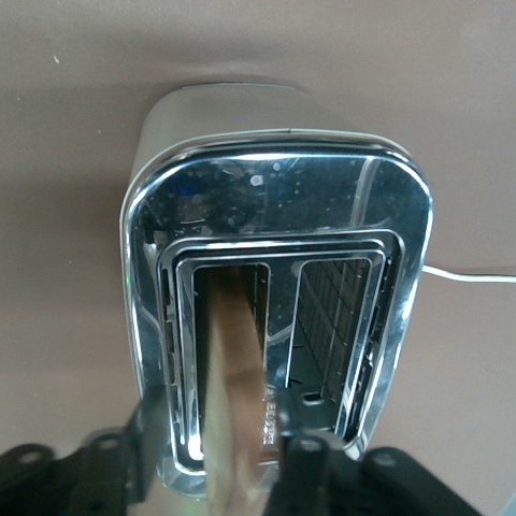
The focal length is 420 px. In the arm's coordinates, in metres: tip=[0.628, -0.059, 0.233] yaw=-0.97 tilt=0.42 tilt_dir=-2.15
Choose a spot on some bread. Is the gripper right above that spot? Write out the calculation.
Bread: at (227, 364)
Where the gripper would land: (223, 411)
Gap right in the image ~ 0.003 m
Gap up in the image ~ 0.025 m
Image right, in the arm's axes = (cos(yaw), sin(yaw)) = (cos(-0.97), sin(-0.97)) = (0.565, -0.825)
Image up, in the arm's axes = (-sin(yaw), cos(yaw)) = (0.825, 0.565)
Move = gap right * image right + gap up * image up = 0.003 * (0.565, -0.825) + 0.025 * (0.825, 0.565) = (0.022, 0.012) m
Target = tip + move = (0.628, -0.059) + (0.022, 0.012) = (0.650, -0.047) m
Length of the move = sqrt(0.022**2 + 0.012**2) = 0.025 m
Lined up (within 0.02 m)? 0.025 >= 0.02, so no
